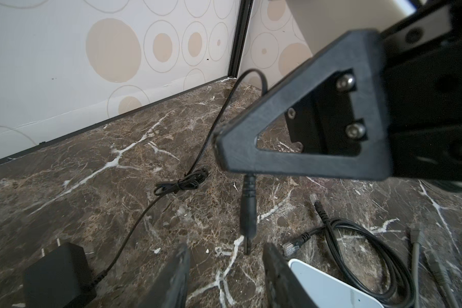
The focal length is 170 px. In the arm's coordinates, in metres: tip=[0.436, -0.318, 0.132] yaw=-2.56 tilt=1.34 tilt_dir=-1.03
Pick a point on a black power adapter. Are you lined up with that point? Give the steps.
Black power adapter: pixel (59, 272)
Spot straight below the gripper: (205, 306)
Error right in the picture: about -0.130 m
Error up in the picture: about 0.015 m
Picture right, in the arm's axes = (cos(yaw), sin(yaw)) = (cos(-2.56), sin(-2.56)) = (-0.836, -0.549)
Picture up, in the arm's axes = (-sin(yaw), cos(yaw)) = (0.549, -0.836)
Move = error right * picture right + error up * picture up = -0.130 * (-0.836, -0.549) + 0.015 * (0.549, -0.836) = (0.117, 0.059) m
Goal = tip + move = (0.436, -0.318) + (0.117, 0.059) = (0.553, -0.259) m
Length of the move = sqrt(0.117^2 + 0.059^2) = 0.131 m
Lined up (within 0.02 m)? 0.131 >= 0.02, so no
